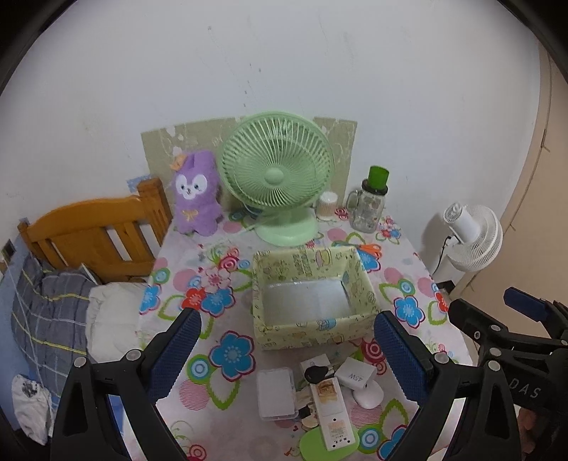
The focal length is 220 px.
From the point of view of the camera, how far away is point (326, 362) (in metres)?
0.32

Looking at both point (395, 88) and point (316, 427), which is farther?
point (395, 88)

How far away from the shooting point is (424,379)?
0.06 metres

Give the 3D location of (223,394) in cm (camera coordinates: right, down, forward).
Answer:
(-10.5, 24.2, 29.0)

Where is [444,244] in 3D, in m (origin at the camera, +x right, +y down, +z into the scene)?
(0.612, -0.014, 0.686)

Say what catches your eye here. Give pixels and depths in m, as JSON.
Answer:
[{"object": "flower-patterned table", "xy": [198, 283], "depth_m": 0.454}]

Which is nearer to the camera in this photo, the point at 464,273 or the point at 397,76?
the point at 397,76

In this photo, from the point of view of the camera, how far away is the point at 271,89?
430mm

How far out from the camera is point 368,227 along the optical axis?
0.58 m

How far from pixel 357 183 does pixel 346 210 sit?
0.10m

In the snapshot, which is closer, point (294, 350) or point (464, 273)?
point (294, 350)

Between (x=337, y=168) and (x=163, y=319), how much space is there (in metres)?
0.60

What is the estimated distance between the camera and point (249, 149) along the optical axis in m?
0.34

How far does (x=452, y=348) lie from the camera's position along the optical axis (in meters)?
0.33

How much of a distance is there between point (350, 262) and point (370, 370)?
0.683ft

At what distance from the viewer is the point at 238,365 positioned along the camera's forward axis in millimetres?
333

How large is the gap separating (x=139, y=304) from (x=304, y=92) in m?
0.68

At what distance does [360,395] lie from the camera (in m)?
0.28
